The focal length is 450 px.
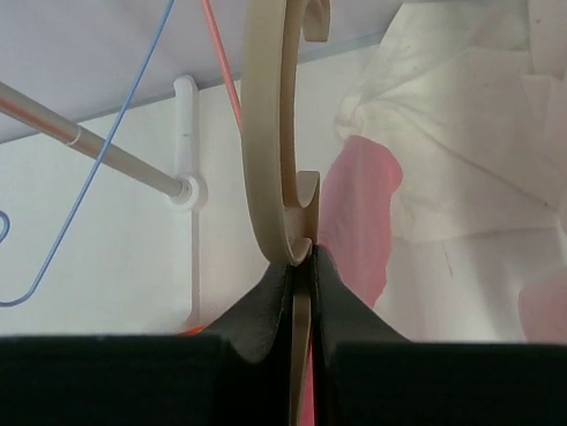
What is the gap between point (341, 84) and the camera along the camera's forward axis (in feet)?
2.066

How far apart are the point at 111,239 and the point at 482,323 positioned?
20.95 inches

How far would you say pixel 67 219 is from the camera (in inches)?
28.43

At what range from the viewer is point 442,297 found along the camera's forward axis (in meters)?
0.534

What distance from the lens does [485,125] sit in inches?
21.46

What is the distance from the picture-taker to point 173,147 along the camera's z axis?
0.699m

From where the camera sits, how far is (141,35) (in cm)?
58.6

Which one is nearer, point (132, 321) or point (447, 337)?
point (447, 337)

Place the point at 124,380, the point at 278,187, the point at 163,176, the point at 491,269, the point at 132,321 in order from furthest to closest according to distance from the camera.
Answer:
the point at 132,321 → the point at 163,176 → the point at 491,269 → the point at 278,187 → the point at 124,380

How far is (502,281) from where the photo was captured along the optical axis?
516mm

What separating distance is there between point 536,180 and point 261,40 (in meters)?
0.536

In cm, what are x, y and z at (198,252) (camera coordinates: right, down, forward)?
(-12.0, 5.5, 65.0)

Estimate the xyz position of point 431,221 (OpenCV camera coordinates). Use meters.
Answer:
(0.183, 0.010, 0.550)

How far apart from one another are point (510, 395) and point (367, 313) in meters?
0.057

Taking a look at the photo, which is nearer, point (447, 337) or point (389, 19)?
point (447, 337)

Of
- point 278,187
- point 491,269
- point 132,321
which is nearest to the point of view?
point 278,187

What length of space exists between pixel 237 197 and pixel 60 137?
0.274m

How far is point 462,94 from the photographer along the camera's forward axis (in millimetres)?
560

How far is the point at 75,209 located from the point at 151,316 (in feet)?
0.694

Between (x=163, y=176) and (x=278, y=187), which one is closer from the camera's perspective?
(x=278, y=187)

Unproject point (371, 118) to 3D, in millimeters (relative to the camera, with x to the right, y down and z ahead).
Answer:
(117, -126, 593)

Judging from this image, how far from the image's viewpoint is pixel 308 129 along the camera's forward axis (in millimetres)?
632
